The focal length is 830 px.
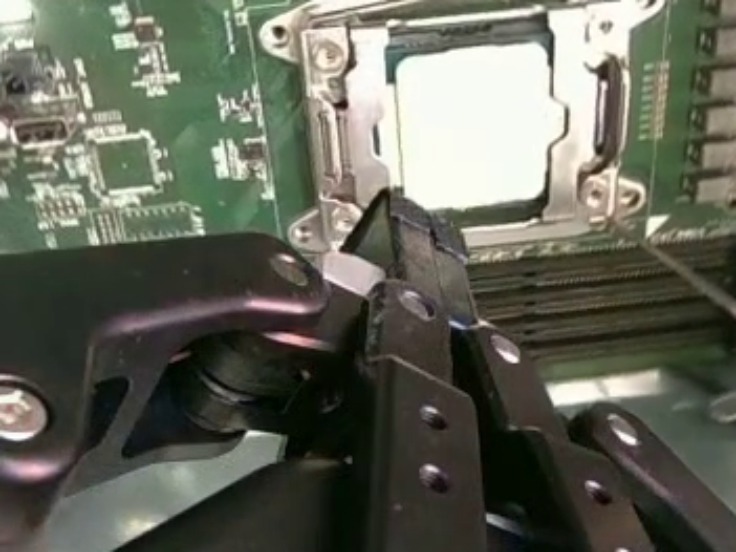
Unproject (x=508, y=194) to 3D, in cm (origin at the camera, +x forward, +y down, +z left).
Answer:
(23.2, -2.3, -3.9)

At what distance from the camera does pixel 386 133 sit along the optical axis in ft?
0.73

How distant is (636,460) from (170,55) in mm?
156

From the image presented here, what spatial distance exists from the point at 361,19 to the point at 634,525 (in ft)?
0.50

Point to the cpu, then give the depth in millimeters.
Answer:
[474,129], 222 millimeters

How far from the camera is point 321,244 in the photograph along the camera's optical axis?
243mm

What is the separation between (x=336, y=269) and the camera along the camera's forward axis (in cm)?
13.3

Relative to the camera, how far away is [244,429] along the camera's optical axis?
113 mm

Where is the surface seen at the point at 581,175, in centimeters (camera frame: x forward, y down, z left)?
(23.7, -2.8, -6.0)

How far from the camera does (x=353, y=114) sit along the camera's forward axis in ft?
0.72

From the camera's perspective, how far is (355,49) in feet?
0.69

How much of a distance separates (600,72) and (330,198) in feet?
0.26

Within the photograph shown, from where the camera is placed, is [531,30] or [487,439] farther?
[531,30]

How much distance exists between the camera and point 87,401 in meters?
0.08

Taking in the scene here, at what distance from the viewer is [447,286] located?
0.480 ft

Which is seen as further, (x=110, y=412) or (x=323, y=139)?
(x=323, y=139)

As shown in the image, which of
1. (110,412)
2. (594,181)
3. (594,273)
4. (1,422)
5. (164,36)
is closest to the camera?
(1,422)
